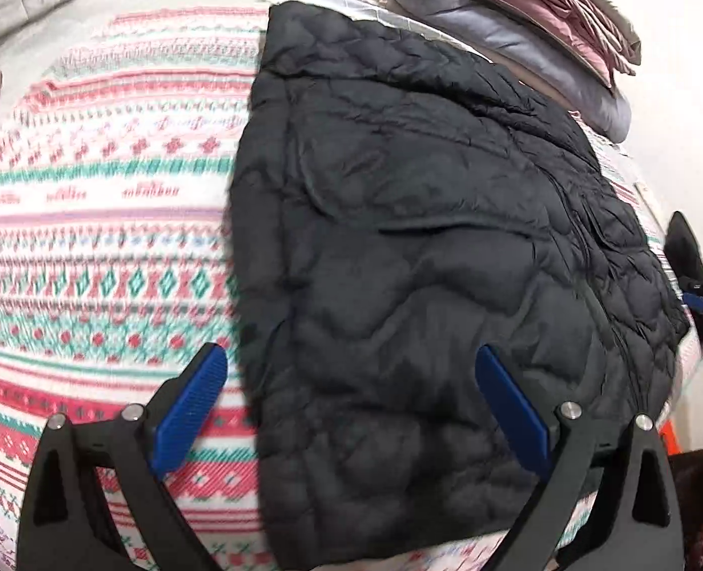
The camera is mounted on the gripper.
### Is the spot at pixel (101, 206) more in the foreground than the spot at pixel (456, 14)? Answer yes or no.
yes

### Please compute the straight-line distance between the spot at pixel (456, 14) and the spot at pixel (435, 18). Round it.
5cm

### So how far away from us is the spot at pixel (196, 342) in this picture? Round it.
15cm

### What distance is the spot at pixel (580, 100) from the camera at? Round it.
58cm

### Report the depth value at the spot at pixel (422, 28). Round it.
49cm

